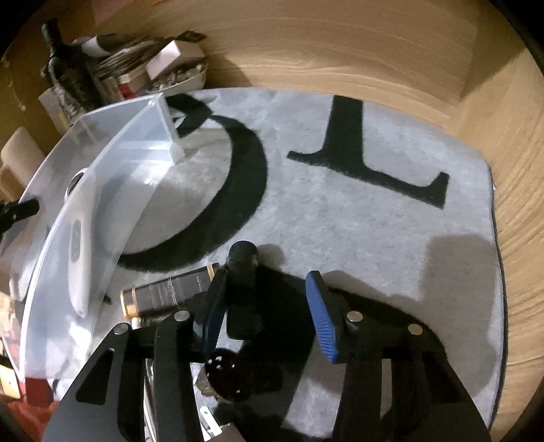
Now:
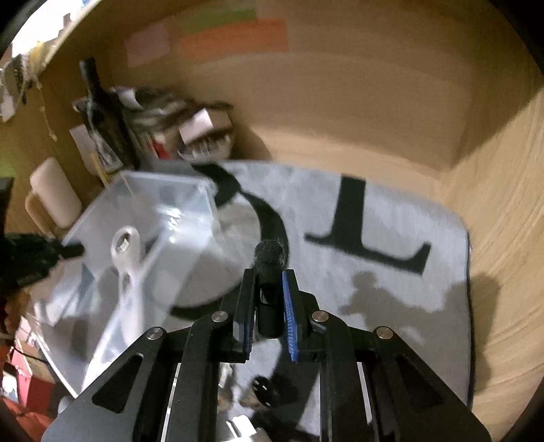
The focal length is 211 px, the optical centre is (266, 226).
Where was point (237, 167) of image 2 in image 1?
[209, 95]
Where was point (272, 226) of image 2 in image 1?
[247, 146]
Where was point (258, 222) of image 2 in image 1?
[230, 144]
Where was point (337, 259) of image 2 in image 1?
[334, 181]
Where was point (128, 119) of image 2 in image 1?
[92, 68]
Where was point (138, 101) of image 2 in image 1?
[103, 48]
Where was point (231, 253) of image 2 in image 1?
[194, 181]
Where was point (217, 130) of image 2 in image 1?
[187, 60]
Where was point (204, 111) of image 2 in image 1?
[172, 43]
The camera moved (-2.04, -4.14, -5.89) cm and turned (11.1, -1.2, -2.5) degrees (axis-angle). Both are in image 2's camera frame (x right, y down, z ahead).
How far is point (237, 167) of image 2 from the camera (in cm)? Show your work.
In image 1: (209, 95)
Lens distortion: too large to triangulate
Depth ≈ 35.2 cm
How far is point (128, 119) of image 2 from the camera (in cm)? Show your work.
In image 1: (92, 68)
Lens distortion: too large to triangulate
Depth ≈ 29.2 cm
